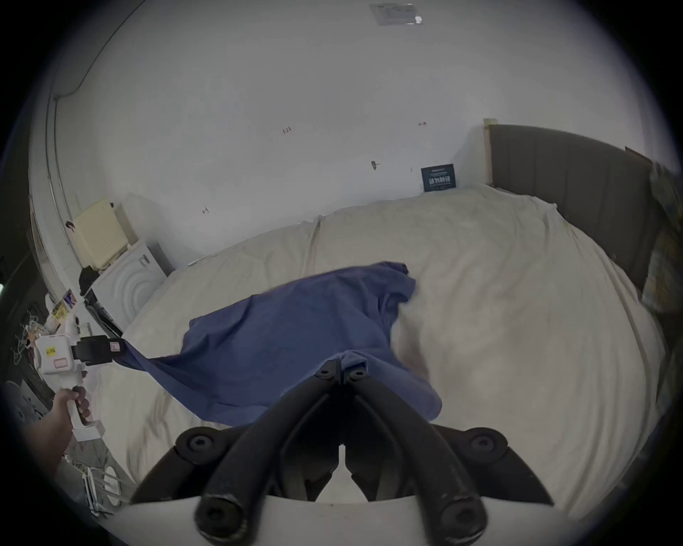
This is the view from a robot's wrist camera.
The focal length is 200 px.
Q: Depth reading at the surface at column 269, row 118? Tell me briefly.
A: Maybe 72.3 centimetres.
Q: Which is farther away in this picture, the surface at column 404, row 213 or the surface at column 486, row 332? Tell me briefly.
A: The surface at column 404, row 213, by depth.
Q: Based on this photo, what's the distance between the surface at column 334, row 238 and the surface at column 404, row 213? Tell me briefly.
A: Just about 27.9 centimetres.
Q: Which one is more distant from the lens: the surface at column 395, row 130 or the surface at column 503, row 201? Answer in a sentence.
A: It's the surface at column 395, row 130.
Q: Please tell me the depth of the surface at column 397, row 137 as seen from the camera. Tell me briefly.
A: 76.6 centimetres, roughly.
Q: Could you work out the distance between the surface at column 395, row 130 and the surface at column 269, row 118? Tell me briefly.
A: Straight line: 58.1 centimetres.
